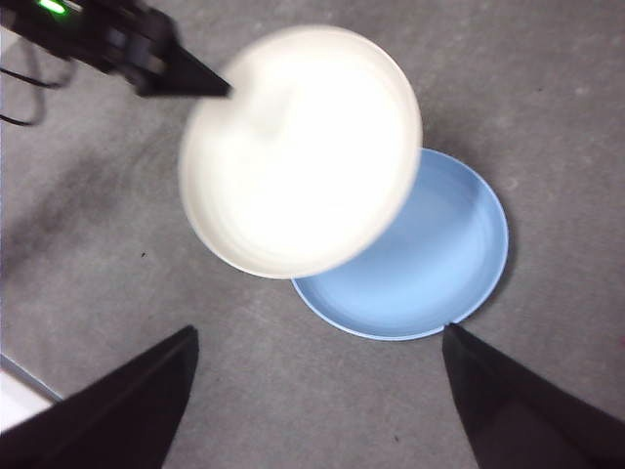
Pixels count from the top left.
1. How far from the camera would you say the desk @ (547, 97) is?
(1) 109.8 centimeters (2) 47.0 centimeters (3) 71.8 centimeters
2
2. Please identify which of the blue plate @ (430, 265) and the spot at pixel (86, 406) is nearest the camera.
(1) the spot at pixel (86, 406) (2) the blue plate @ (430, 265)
1
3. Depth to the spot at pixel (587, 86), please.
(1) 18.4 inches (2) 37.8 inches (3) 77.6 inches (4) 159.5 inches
1
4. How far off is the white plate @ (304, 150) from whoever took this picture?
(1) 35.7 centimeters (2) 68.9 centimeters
1
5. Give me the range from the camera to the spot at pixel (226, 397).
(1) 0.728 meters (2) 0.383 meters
2
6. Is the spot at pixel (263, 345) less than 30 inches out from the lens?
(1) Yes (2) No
1
